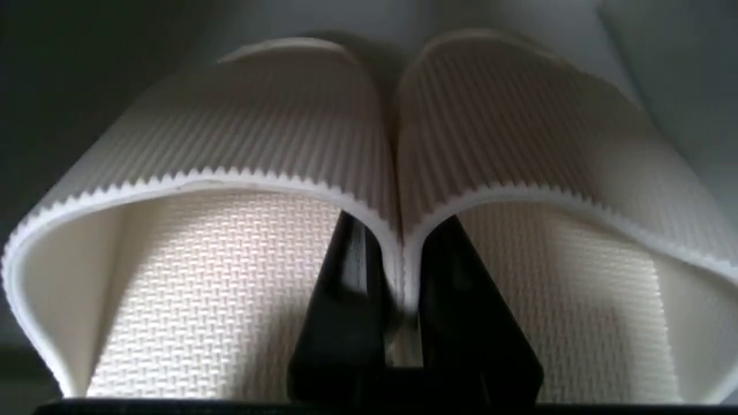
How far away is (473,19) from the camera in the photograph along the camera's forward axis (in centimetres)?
23.3

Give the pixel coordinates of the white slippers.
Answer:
(231, 287)

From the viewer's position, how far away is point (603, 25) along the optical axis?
229 millimetres

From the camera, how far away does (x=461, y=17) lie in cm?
23.3

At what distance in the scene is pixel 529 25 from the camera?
9.24 inches

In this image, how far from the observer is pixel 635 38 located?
0.664 feet

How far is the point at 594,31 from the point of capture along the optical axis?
0.761 ft

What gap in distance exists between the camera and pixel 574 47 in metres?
0.229

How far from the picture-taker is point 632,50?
205 millimetres
